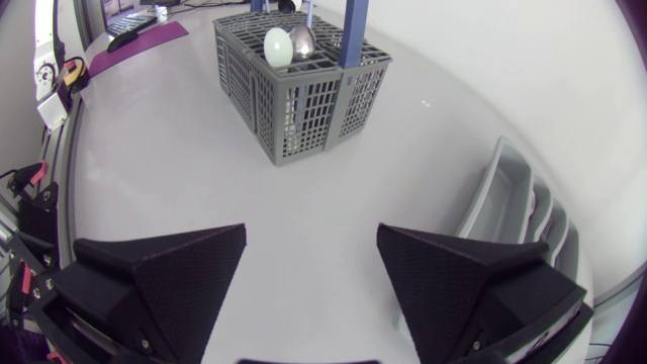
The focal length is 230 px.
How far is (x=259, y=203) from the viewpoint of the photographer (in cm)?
23.3

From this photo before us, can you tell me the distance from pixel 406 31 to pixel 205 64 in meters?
0.607

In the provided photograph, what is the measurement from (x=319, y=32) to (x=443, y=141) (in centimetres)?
26.2

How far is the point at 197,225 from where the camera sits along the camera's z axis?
207mm

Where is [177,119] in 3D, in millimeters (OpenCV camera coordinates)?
(-204, -75, 293)

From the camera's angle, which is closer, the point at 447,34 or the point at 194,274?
the point at 194,274

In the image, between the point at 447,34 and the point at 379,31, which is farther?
the point at 379,31

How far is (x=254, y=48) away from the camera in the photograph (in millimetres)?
209

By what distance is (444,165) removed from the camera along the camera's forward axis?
1.014 feet

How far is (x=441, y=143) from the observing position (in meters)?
0.341

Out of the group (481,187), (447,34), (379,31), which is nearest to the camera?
(481,187)

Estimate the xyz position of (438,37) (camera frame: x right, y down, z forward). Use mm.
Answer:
(372, -398, 533)

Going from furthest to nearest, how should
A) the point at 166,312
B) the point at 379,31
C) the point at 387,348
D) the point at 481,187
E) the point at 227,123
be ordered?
the point at 379,31, the point at 227,123, the point at 481,187, the point at 387,348, the point at 166,312

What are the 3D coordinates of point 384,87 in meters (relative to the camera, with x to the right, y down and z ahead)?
(0.139, -0.164, 0.419)

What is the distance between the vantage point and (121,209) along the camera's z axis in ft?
0.645

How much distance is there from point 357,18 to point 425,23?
58.4 cm

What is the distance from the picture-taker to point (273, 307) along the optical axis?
17.2 cm

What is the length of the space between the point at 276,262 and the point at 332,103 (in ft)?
0.534

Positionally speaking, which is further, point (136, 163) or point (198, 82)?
point (198, 82)

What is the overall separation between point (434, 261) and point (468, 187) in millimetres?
301

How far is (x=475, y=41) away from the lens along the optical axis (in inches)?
17.54

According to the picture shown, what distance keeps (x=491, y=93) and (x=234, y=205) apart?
68.8 cm

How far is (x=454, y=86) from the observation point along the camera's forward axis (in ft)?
1.665
